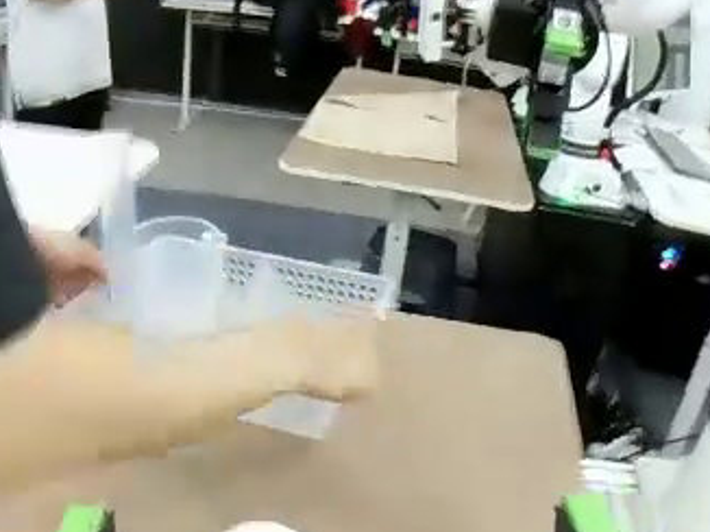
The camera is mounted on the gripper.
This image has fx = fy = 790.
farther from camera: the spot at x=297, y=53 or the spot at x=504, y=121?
The spot at x=297, y=53
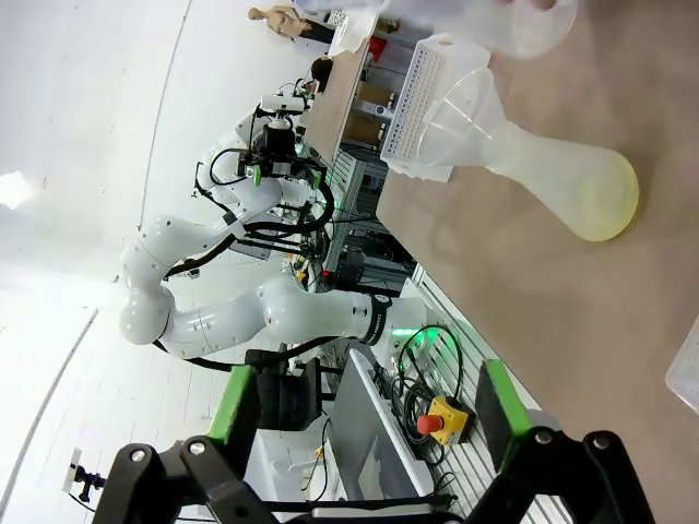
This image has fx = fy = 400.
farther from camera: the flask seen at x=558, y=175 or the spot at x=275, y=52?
The spot at x=275, y=52
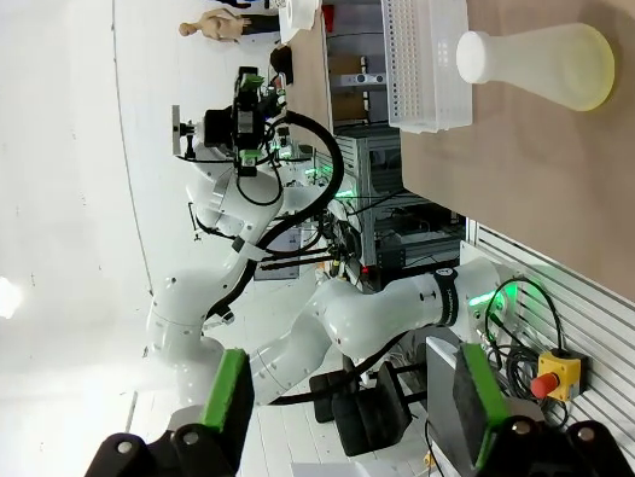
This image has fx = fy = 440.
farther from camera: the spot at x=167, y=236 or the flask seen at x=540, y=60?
The spot at x=167, y=236
